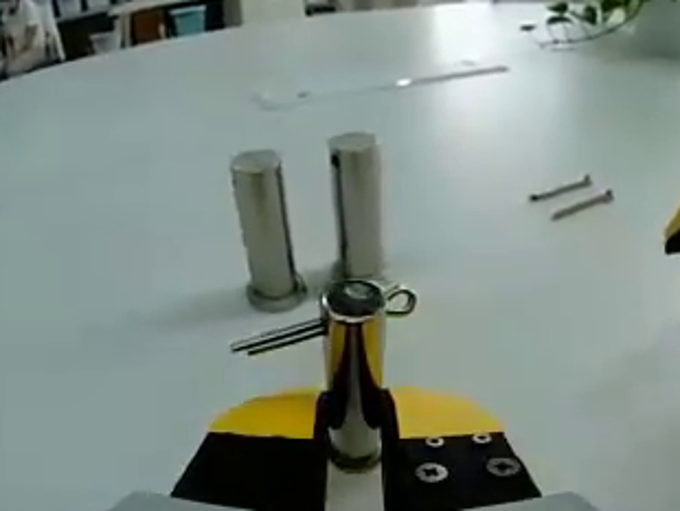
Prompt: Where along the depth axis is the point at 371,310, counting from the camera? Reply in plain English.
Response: Roughly 9.4 centimeters.

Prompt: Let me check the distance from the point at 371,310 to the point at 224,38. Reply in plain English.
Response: About 85.7 centimeters, straight-line.

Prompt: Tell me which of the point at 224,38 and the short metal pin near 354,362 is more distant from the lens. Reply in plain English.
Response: The point at 224,38, it's more distant.

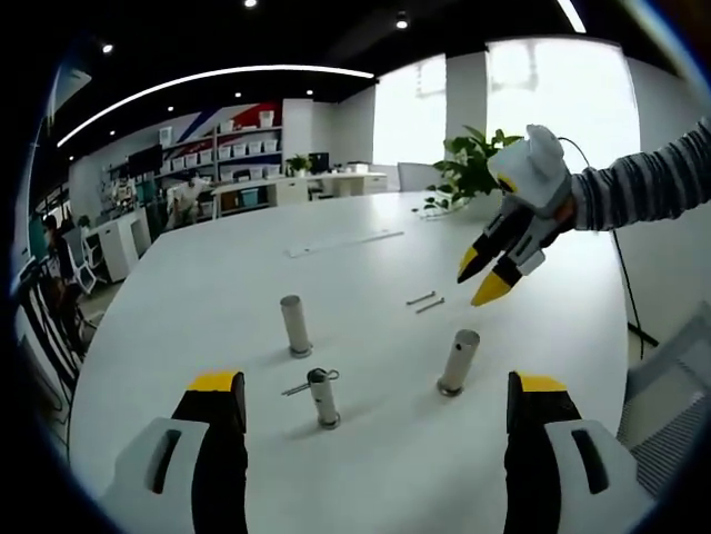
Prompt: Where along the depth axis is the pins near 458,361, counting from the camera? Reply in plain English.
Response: Roughly 16.4 centimeters.

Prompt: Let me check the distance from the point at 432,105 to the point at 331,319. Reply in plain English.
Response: About 378.2 centimeters, straight-line.

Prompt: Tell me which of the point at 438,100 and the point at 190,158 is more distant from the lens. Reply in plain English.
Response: The point at 190,158, it's more distant.

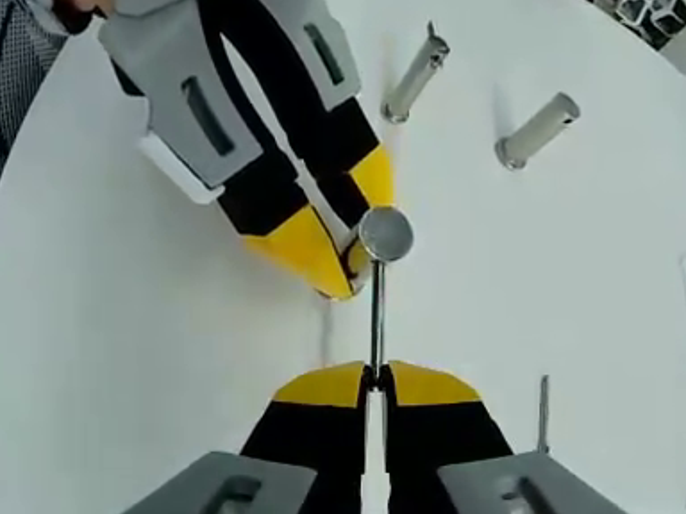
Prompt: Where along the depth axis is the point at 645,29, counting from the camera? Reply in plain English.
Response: Roughly 196.9 centimeters.

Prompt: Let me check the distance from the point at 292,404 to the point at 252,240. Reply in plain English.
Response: About 5.7 centimeters, straight-line.

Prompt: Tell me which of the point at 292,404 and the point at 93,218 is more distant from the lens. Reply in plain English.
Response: The point at 93,218, it's more distant.

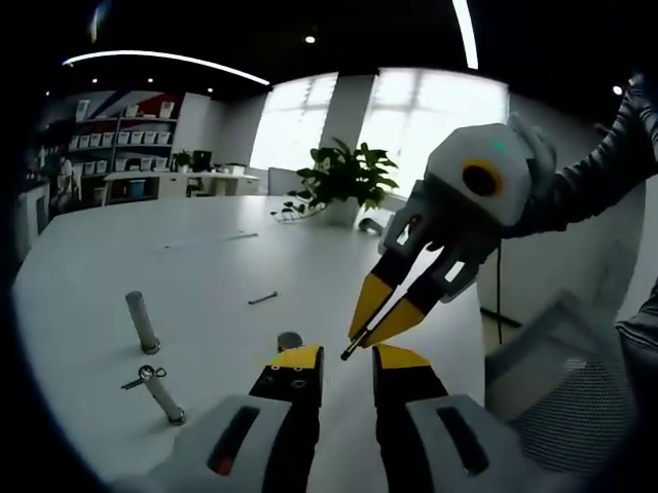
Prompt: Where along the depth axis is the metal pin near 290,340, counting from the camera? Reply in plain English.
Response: Roughly 15.2 centimeters.

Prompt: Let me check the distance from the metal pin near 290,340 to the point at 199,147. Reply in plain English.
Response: About 576.2 centimeters, straight-line.

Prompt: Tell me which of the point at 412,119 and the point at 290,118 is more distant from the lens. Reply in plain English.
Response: The point at 290,118, it's more distant.

